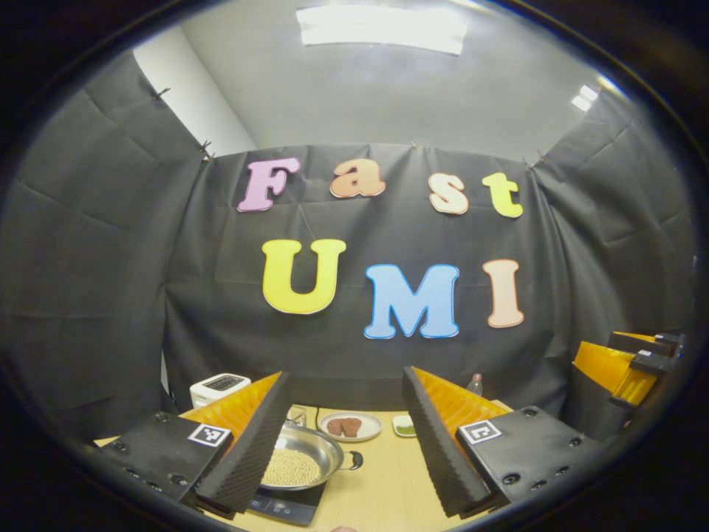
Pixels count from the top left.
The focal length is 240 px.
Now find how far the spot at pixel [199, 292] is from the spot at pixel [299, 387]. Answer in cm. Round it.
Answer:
69 centimetres.
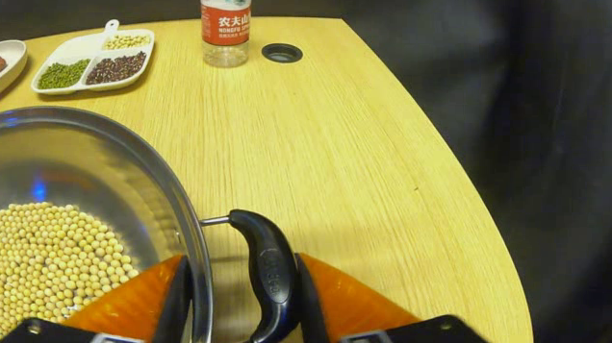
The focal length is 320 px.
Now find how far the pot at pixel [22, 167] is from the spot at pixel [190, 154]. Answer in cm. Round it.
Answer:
15 centimetres.
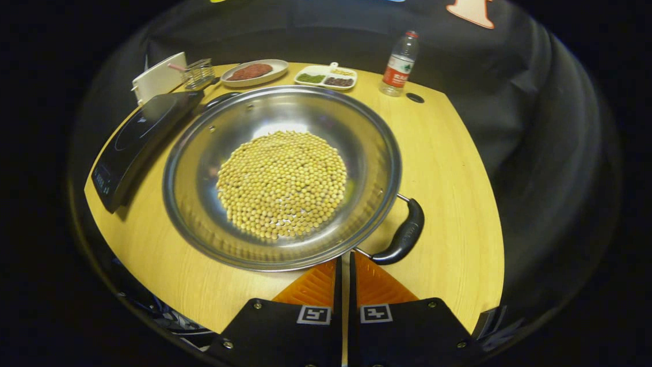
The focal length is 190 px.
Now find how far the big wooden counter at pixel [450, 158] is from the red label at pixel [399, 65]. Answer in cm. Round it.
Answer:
28 centimetres.
